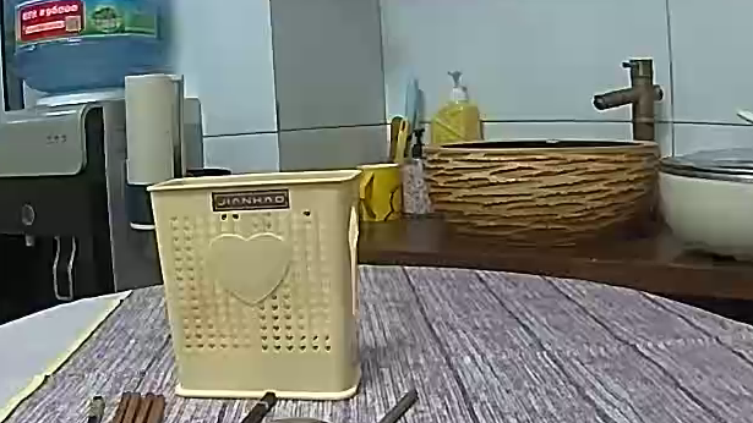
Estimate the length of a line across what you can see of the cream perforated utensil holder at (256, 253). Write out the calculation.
Actual size ≈ 13.6 cm
Opposite edges: (164, 293), (355, 283)
Size in the image = √((355 - 164)² + (293 - 283)²) = 191 px
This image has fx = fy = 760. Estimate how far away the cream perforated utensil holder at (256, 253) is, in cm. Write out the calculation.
Depth = focal length × actual size / size in the image = 760 × 13.6 / 191 = 54.1 cm
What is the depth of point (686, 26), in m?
1.205
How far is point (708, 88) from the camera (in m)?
1.215
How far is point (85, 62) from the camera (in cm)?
114.6
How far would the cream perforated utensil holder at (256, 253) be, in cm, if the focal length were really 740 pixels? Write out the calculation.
Depth = focal length × actual size / size in the image = 740 × 13.6 / 191 = 52.7 cm
